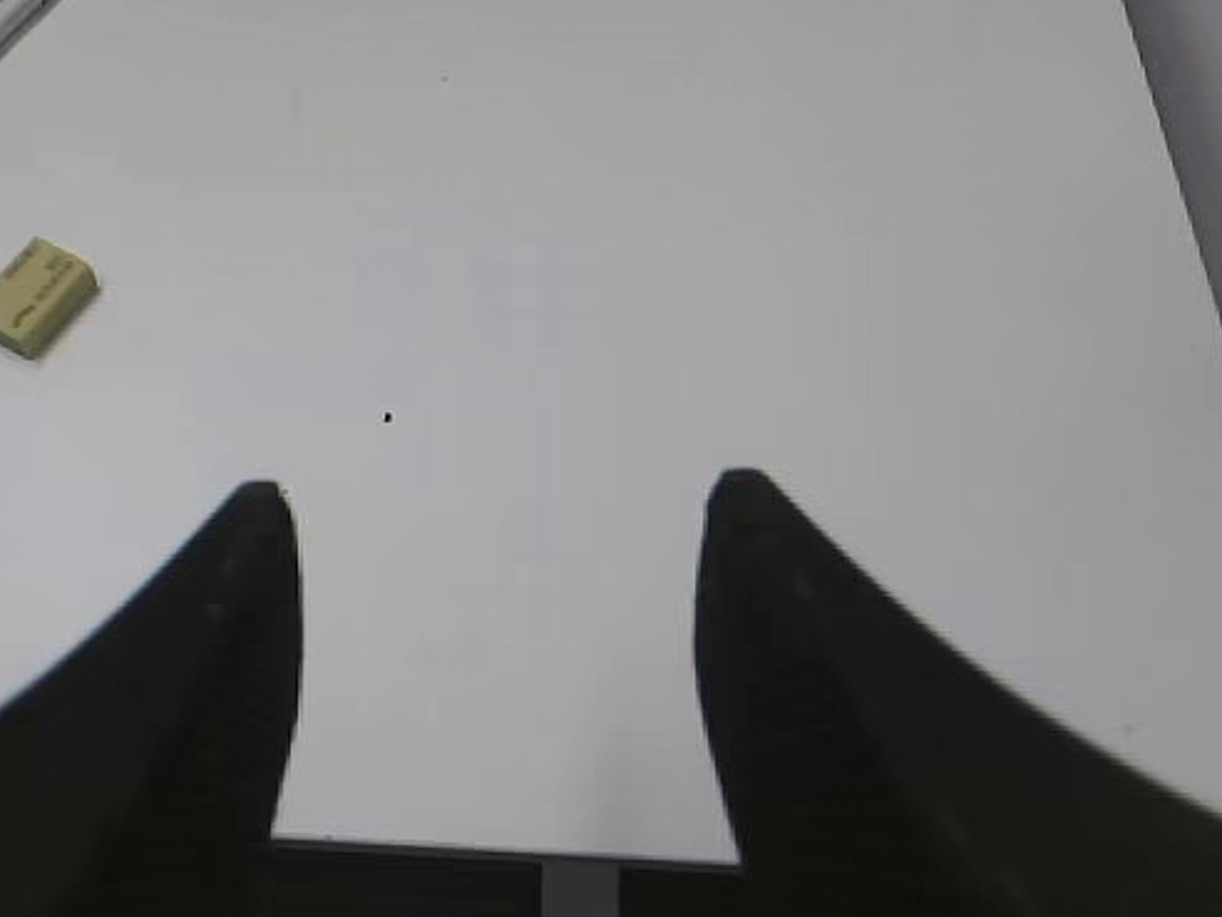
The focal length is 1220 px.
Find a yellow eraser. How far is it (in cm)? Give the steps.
Position in the image: (48, 284)
Edge pixels: (4, 271), (63, 325)
Size in pixels = sqrt((63 - 4)**2 + (325 - 271)**2) = 80 px
Physical size ~ 2.3 cm
Distance = focal length * physical size / size in pixels = 1220 * 2.3 / 80 = 35.1 cm
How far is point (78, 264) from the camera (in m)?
0.359
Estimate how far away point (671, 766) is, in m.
0.315
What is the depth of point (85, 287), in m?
0.362
